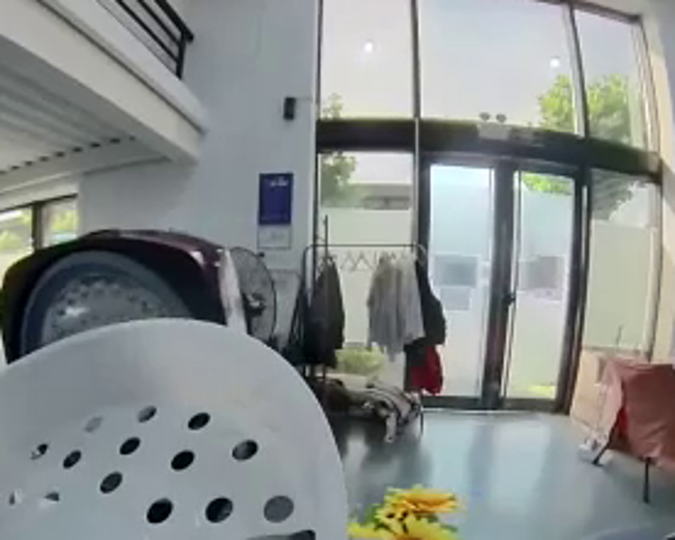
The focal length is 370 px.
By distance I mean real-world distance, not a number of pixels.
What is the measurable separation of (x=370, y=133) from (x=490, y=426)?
9.285 ft

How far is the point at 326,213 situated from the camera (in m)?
3.44

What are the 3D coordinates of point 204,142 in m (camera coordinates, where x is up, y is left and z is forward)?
(1.191, 1.189, 3.308)

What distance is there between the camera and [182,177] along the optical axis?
3.30 metres

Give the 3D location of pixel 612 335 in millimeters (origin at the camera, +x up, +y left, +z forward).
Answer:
(-532, -2759, 3210)

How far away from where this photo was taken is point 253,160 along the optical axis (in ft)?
10.73

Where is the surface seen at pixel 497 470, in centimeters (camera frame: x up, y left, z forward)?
(-127.4, -108.3, 209.1)

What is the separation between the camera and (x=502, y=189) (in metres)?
3.38

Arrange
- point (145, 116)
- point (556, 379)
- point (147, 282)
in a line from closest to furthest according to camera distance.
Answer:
point (147, 282) → point (145, 116) → point (556, 379)

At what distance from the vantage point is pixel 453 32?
3.49 metres

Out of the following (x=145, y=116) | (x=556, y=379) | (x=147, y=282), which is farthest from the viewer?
(x=556, y=379)

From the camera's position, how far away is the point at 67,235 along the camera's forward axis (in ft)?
11.97

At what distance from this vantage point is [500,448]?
7.917ft

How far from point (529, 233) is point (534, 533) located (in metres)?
2.65

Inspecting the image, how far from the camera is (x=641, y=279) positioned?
10.627 feet

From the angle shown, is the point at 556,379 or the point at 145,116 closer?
the point at 145,116

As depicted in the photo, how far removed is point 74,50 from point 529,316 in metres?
3.93

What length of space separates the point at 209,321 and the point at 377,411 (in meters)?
2.78

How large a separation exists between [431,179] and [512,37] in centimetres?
179.7

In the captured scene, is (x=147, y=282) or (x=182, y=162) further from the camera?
(x=182, y=162)

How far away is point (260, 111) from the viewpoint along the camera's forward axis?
329.9cm

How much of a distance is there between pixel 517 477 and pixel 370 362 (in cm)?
161.1

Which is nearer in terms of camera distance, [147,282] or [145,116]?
[147,282]
